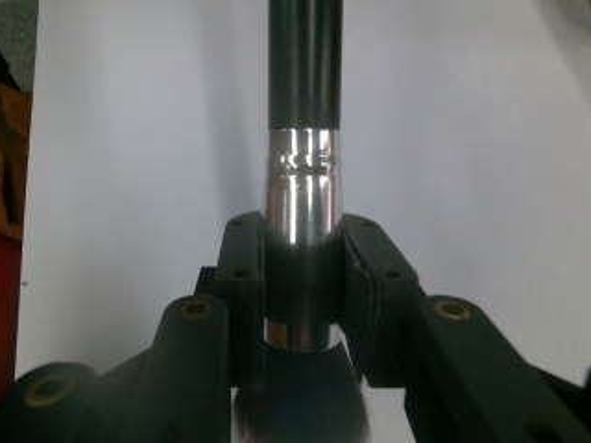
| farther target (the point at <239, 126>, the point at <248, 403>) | point at <239, 126> |
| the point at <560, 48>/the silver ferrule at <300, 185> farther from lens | point at <560, 48> |
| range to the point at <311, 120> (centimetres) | 7.2 |
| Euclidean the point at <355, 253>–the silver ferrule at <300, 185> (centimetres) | 1.9 |
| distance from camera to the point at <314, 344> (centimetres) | 8.6 |
